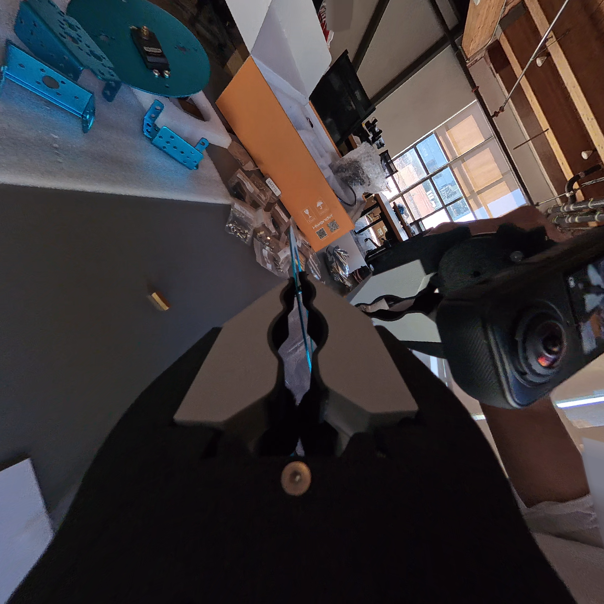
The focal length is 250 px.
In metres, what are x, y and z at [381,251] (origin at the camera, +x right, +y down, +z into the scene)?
(0.768, -0.489, 2.441)

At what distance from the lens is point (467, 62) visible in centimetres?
461.6

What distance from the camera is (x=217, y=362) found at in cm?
8.0

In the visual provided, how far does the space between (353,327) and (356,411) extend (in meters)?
0.035

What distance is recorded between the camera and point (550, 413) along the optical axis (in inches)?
12.47

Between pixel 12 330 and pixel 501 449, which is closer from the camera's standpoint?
pixel 12 330

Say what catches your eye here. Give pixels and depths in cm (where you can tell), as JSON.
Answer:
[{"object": "thin blue metal ring", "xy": [302, 313]}, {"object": "servo", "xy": [143, 49], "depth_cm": 23.9}, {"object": "orange box", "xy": [277, 157], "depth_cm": 41.0}]

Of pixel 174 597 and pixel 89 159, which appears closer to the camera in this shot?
pixel 174 597

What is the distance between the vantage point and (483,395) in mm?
91

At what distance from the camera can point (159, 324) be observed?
185mm

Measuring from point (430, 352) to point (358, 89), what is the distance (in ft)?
7.548

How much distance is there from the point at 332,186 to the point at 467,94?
6.540m

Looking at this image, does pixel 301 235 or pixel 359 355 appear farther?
pixel 301 235

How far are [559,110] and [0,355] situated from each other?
6282 mm

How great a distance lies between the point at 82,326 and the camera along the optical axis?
14.8 cm

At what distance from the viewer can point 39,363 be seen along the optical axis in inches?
5.04

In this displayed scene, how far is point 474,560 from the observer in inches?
1.58

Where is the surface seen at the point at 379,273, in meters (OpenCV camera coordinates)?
(0.062, -0.023, 0.203)
